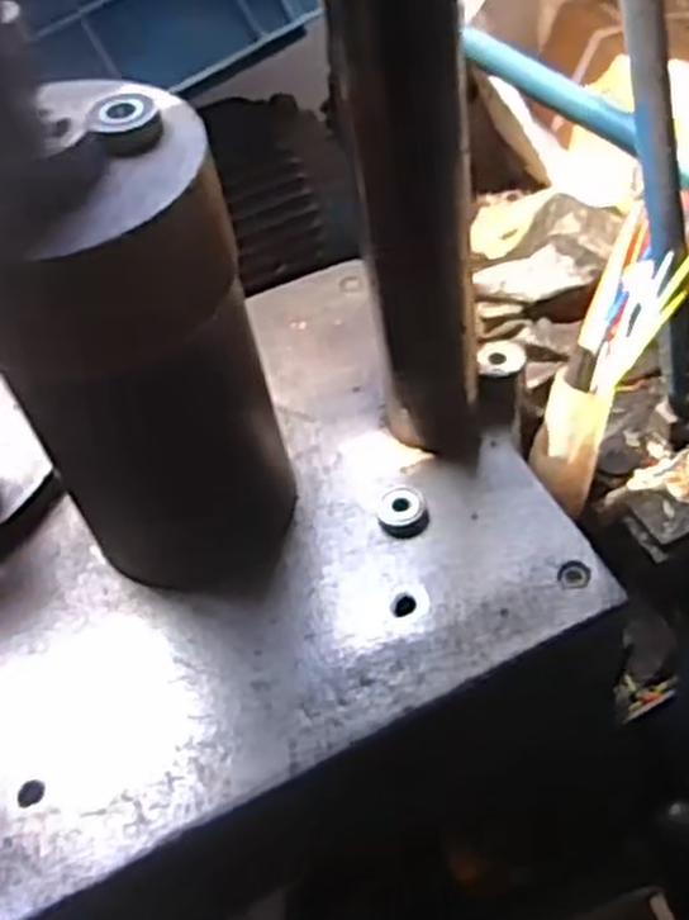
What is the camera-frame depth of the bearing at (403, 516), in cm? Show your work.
Edges: (377, 512), (429, 513)
Real size across the view ≈ 3.3 cm
Size in the image = sqrt((429 - 377)^2 + (513 - 512)^2) = 52 px
Focal length ≈ 970 px
Depth = focal length * real size / size in the image = 970 * 3.3 / 52 = 61.6 cm
